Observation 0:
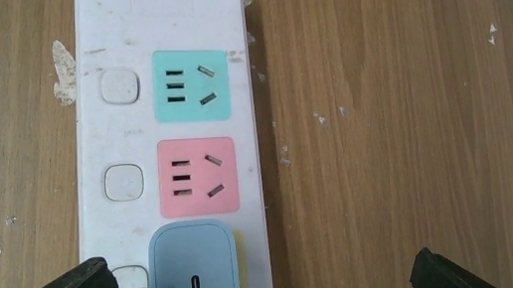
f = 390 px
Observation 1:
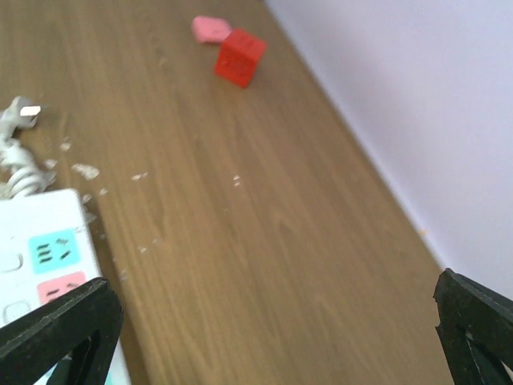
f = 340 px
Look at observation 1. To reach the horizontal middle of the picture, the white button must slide right.
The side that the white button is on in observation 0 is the left.
